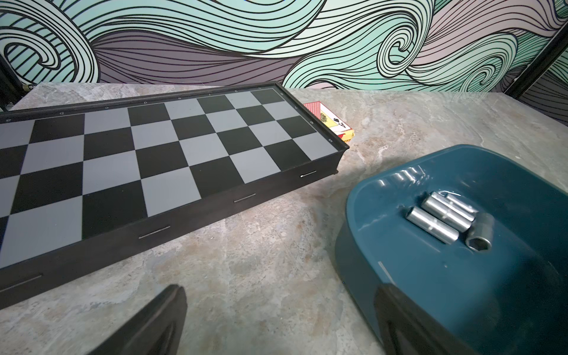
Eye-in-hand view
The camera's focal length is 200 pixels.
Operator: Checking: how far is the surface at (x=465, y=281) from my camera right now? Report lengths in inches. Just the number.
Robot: 7.6
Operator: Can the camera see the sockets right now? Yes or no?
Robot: yes
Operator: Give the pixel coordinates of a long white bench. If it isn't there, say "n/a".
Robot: n/a
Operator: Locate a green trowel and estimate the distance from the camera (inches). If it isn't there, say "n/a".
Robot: n/a
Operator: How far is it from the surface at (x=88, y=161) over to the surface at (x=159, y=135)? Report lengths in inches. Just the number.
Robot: 2.4
